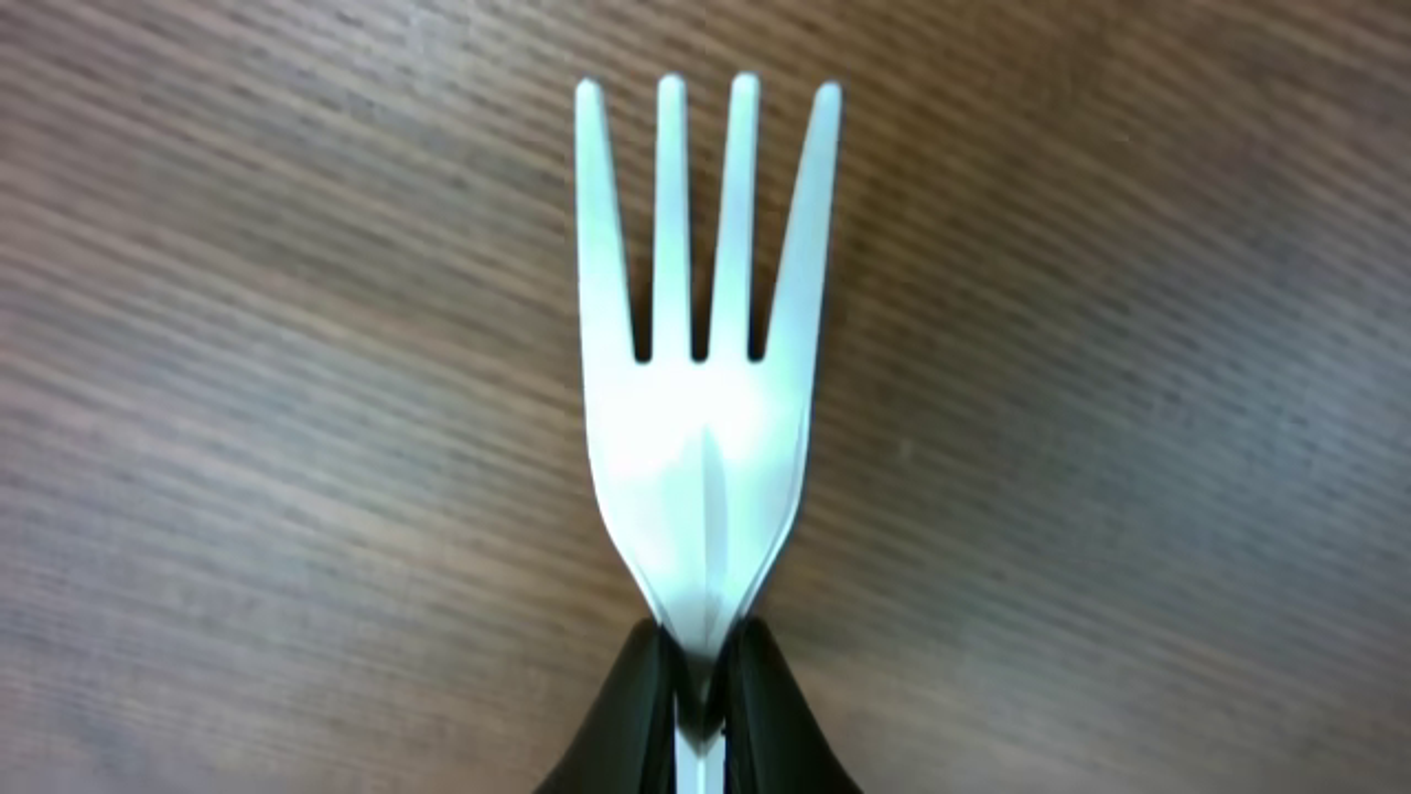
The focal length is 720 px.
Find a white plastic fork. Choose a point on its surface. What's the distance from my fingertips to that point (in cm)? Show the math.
Where the fingertips would meet: pixel (700, 652), depth ≈ 9.5 cm
White plastic fork: pixel (697, 422), depth ≈ 8.7 cm
Forward = object depth − fingertip depth = 8.7 − 9.5 = -0.8 cm
Right of the fingertips ≈ 0.0 cm
Down from the fingertips ≈ -3.1 cm
Total distance = √(forward² + right² + down²) = √((-0.8)² + 0.0² + (-3.1)²) = 3.2 cm
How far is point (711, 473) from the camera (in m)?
0.090
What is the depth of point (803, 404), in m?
0.088
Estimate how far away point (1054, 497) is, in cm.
9.5
